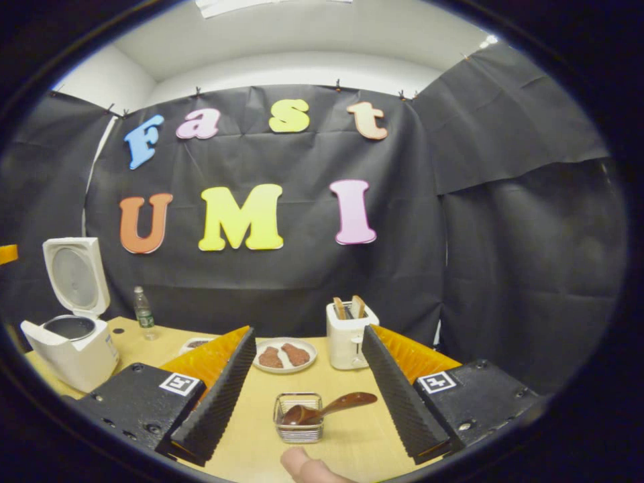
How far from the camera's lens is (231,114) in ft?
2.844

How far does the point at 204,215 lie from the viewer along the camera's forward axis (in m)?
0.809

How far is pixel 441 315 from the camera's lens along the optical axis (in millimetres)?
865

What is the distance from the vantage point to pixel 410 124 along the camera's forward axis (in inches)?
39.21

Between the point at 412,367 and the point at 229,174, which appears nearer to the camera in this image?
the point at 412,367

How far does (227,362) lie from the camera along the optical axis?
93mm

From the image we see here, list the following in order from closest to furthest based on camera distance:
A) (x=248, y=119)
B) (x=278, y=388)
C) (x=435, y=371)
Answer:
(x=435, y=371) → (x=278, y=388) → (x=248, y=119)

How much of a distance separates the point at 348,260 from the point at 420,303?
0.428m

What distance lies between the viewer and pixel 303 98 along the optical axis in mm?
946

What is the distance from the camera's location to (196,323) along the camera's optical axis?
0.744 meters

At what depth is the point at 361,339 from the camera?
463mm

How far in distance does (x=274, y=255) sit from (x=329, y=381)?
56.8 cm

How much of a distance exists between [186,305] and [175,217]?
43.7 cm

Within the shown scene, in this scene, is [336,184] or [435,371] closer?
[435,371]

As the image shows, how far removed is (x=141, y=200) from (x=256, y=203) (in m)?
0.567

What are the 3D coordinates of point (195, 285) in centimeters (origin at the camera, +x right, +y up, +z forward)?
(-52.1, -20.7, 76.4)

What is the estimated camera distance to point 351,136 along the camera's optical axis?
0.950 meters

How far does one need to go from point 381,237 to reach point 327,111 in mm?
804

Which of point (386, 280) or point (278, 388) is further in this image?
point (386, 280)

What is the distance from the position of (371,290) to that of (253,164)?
81.6cm

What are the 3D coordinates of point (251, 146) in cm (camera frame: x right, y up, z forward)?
(-32.2, 50.6, 87.6)

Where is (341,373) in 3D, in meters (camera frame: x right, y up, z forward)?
(0.056, -0.385, 0.454)

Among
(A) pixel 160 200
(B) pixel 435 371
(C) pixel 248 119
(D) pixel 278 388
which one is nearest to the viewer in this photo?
(B) pixel 435 371
